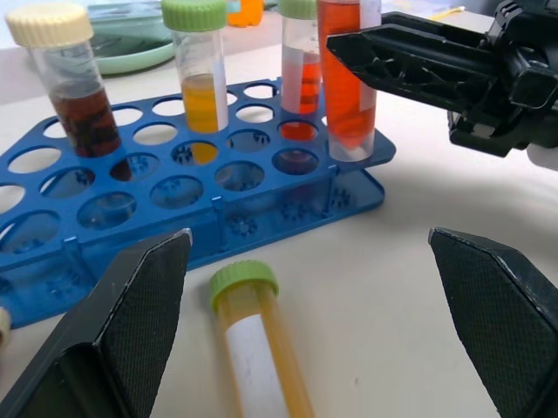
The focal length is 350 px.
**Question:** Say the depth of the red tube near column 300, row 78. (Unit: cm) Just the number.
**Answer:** 23.2

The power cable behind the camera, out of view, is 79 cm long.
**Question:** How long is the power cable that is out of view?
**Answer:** The power cable is 79 cm long.

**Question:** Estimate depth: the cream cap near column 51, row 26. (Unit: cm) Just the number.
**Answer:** 16.0

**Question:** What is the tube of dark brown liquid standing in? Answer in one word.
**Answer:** Rack

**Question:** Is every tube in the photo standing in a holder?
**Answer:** No, one is lying loose.

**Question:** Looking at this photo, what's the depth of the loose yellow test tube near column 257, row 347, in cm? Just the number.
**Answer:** 14.4

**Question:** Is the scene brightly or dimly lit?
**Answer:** The scene is brightly lit.

